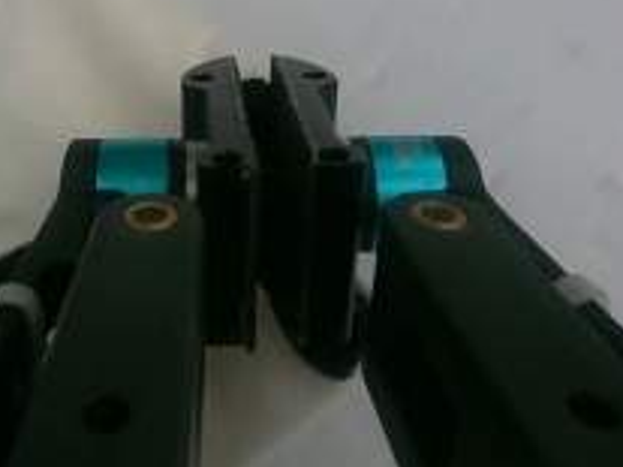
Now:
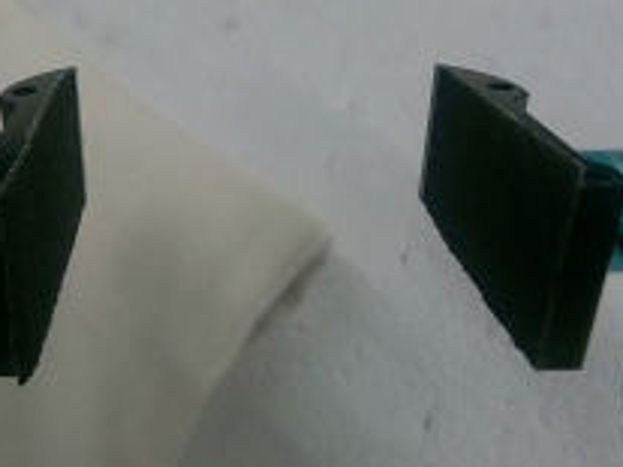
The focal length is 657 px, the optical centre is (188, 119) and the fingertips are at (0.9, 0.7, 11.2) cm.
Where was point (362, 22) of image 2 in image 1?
out of view
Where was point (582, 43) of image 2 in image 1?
out of view
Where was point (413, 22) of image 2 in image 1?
out of view
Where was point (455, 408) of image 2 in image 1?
out of view
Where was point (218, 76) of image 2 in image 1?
[212, 7]
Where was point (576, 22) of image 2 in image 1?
out of view
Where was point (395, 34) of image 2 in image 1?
out of view
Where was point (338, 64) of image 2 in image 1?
[370, 16]
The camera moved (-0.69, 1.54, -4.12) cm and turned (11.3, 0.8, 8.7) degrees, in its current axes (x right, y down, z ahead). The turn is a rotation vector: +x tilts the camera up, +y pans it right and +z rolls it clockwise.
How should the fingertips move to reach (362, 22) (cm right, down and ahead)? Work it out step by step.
In image 1: out of view, so can't triangulate
Depth ≈ 18.4 cm
Right of the camera = (x - centre x) · depth / focal length = (362 - 188) · 18.4 / 657 = 4.9 cm
Down from the camera = (y - centre y) · depth / focal length = (22 - 119) · 18.4 / 657 = -2.7 cm
Offset = (right, down, depth) - fingertips = (4.9, -2.7, 18.4) - (0.9, 0.7, 11.2) = (4.0, -3.4, 7.2) cm
Is that point where the fingertips would close? no
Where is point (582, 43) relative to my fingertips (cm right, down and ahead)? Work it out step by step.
In image 1: out of view, so can't triangulate
Depth ≈ 17.3 cm
Right of the camera = (x - centre x) · depth / focal length = (582 - 188) · 17.3 / 657 = 10.4 cm
Down from the camera = (y - centre y) · depth / focal length = (43 - 119) · 17.3 / 657 = -2.0 cm
Offset = (right, down, depth) - fingertips = (10.4, -2.0, 17.3) - (0.9, 0.7, 11.2) = (9.5, -2.7, 6.1) cm
Is that point where the fingertips would close? no
